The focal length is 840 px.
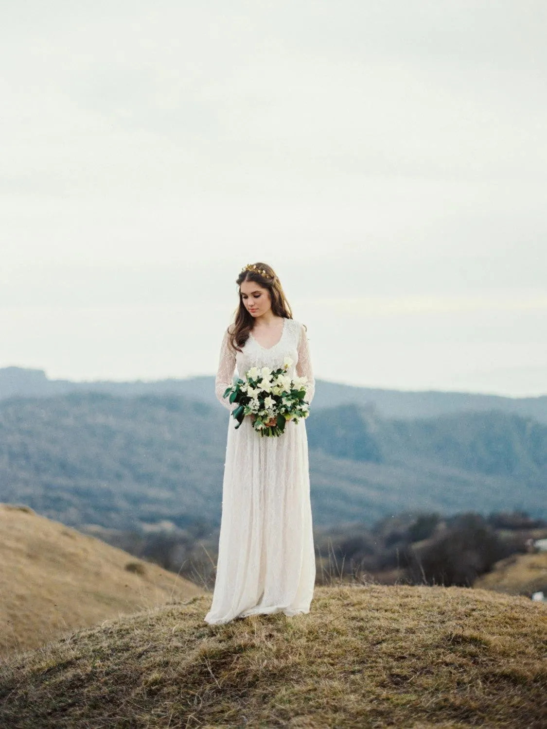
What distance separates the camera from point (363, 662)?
7.58 m

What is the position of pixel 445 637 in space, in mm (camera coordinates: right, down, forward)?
(1639, 2607, 8047)

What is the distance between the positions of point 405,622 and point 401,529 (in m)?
19.7

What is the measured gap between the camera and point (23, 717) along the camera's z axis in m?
7.95

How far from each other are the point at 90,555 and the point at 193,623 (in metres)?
6.18

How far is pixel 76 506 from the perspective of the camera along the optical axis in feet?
137

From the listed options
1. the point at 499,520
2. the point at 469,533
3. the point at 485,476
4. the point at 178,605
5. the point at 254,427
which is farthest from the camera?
the point at 485,476

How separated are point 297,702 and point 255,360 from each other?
3.23 metres

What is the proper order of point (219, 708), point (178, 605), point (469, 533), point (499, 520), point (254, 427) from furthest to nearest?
point (499, 520) → point (469, 533) → point (178, 605) → point (254, 427) → point (219, 708)

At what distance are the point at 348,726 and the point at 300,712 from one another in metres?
0.47

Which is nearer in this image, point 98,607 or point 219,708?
point 219,708

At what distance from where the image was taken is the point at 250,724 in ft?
21.5

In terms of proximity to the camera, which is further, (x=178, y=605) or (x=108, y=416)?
(x=108, y=416)

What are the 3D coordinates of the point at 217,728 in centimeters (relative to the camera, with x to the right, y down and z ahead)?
(-44, 286, 662)

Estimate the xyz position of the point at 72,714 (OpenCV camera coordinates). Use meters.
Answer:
(-1.83, 3.19, 7.69)

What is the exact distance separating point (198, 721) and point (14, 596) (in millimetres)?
6105

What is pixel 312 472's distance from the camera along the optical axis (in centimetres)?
4231

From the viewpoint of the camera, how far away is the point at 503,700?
21.5 ft

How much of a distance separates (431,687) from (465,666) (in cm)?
53

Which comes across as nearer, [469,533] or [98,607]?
[98,607]

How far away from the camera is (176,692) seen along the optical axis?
7516 mm

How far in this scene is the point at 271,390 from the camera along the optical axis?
809 centimetres

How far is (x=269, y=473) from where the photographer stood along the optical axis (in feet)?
27.7
